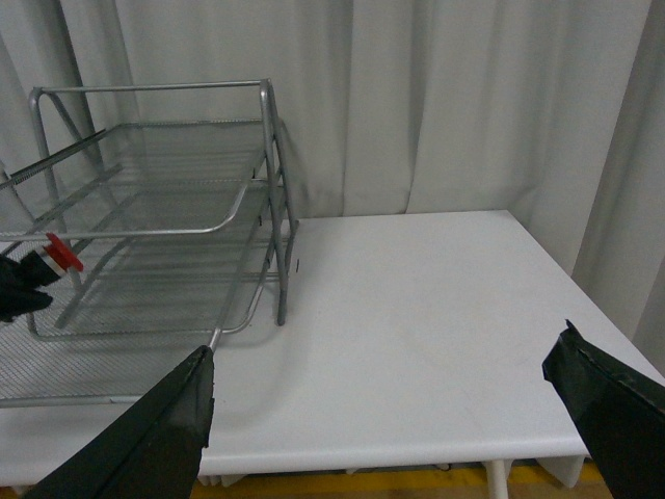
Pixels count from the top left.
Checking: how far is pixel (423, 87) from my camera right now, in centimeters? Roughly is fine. About 64 cm
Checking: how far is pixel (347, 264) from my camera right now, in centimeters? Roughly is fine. About 62 cm
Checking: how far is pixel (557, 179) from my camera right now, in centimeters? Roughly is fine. About 69 cm
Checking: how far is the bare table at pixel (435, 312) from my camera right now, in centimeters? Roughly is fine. About 52 cm
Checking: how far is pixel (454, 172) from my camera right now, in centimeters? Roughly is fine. About 71 cm
